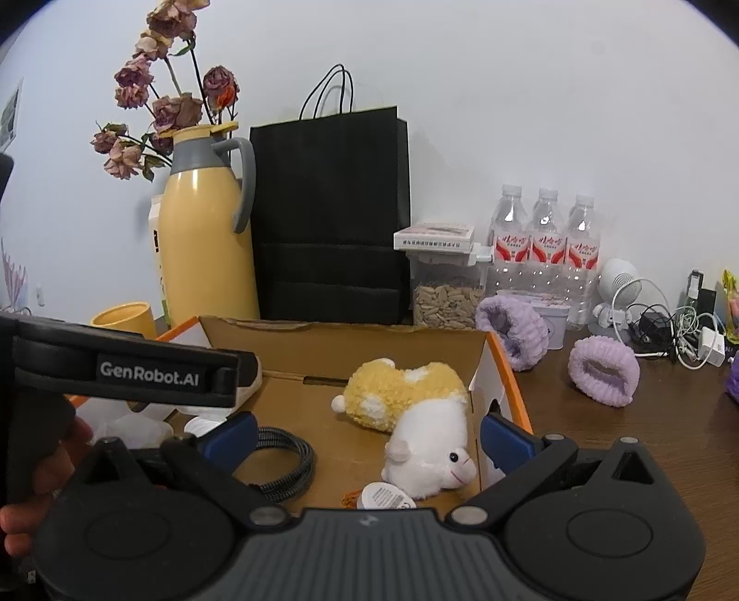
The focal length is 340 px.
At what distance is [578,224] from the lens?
458mm

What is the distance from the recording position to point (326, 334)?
346mm

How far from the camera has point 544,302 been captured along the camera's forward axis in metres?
0.438

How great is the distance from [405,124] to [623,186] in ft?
1.273

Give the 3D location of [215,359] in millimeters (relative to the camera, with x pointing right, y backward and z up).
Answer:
(-63, -131, -11)

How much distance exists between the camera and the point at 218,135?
1.210 ft

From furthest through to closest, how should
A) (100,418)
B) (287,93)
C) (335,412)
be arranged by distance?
(287,93)
(335,412)
(100,418)

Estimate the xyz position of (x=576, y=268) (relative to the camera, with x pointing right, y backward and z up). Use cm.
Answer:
(32.4, -46.4, 10.2)

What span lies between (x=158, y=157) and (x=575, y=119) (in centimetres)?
71.7

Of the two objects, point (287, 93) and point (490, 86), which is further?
point (287, 93)

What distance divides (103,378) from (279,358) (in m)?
0.273

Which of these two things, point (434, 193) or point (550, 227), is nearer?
point (550, 227)

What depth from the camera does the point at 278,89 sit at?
51.3 centimetres

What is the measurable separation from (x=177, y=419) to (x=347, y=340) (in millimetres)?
192

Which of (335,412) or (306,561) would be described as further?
(335,412)

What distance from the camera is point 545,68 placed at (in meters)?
0.389

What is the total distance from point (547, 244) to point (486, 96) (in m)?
0.266

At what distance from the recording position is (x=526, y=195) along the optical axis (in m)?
0.491

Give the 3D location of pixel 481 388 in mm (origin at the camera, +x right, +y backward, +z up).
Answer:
(101, -300, -50)

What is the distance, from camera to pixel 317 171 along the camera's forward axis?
465mm

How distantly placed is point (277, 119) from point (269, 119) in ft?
0.058

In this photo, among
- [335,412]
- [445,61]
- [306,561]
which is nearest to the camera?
[306,561]

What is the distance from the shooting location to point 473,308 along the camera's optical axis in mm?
454
